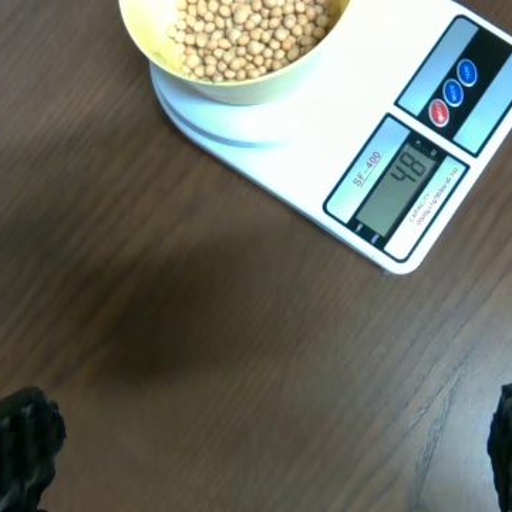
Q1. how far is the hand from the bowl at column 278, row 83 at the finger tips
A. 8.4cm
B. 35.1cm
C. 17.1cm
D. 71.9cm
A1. C

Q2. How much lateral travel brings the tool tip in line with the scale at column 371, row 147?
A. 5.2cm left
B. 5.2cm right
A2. B

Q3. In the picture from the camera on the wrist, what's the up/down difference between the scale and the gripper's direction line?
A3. 1.4cm up

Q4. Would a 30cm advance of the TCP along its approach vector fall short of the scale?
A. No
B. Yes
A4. A

